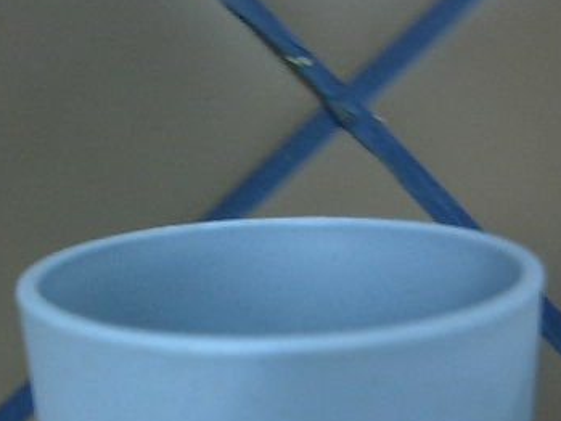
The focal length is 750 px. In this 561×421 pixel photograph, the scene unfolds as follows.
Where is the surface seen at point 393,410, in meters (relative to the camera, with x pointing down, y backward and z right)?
(0.032, -0.121, 0.018)

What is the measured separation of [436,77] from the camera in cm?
26.1

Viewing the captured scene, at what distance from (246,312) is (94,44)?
11.4 cm

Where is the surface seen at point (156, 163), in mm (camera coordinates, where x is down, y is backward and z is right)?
(-15, -241, -40)

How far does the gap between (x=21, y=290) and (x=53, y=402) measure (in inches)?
2.16

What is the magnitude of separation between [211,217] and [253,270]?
67mm

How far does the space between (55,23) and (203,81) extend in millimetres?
52

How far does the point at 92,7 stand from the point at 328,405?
0.578 feet

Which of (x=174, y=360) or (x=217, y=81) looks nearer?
(x=174, y=360)

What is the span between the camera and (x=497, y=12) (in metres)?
0.27

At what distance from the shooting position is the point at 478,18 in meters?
0.27

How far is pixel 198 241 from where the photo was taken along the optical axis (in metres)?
0.18

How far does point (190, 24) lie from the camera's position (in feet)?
0.82

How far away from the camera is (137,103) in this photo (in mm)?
243

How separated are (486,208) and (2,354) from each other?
16.4 centimetres

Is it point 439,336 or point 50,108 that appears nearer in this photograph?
point 439,336

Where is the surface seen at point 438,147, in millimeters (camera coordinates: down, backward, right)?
(-21, -257, 52)

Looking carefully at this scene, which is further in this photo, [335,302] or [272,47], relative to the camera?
[272,47]

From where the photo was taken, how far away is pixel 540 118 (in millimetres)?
264

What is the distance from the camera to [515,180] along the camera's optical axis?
259 mm

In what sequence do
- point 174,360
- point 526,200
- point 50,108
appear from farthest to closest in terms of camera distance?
point 526,200 > point 50,108 > point 174,360

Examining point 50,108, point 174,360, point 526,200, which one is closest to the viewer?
point 174,360

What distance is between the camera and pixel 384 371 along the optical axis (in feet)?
0.40
